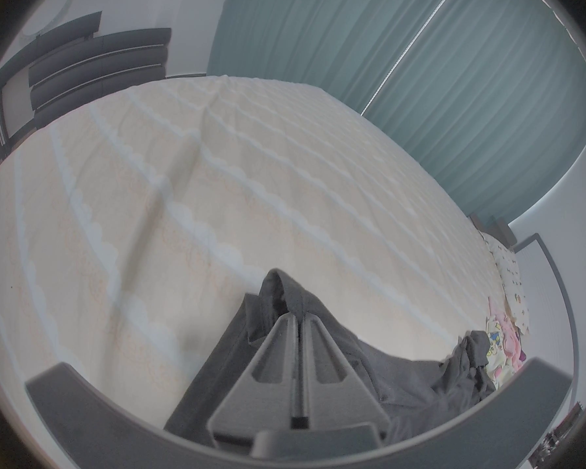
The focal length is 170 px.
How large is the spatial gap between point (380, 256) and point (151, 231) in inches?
9.53

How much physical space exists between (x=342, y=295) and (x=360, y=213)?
0.431 ft

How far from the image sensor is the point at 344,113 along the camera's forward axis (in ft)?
1.979

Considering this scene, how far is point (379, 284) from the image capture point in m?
0.177

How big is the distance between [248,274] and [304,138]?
275mm

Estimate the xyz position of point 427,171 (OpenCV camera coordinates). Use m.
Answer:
(1.071, -0.500, 1.078)

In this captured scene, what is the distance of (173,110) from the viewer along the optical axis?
0.195 metres

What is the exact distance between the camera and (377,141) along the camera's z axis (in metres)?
0.568

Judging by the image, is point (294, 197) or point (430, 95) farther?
point (430, 95)

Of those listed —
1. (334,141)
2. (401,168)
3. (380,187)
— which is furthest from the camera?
(401,168)

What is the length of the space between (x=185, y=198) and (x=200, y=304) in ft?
0.306

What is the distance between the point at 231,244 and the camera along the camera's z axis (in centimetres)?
13.5

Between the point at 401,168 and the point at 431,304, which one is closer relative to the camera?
the point at 431,304

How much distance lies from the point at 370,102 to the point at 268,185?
133.2 cm

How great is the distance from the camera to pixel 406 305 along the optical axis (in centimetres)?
17.9

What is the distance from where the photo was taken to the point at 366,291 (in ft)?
0.541

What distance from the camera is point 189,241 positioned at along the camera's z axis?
122 mm

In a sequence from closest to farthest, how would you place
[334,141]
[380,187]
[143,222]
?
1. [143,222]
2. [380,187]
3. [334,141]

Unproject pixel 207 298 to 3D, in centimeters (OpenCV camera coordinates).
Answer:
(-6.0, 4.5, 10.8)

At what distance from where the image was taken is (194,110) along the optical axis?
0.212 metres

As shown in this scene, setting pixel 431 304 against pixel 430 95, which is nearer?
pixel 431 304

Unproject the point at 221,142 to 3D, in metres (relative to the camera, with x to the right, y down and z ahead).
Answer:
(-0.094, -0.119, 0.195)

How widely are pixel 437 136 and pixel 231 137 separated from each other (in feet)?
4.725
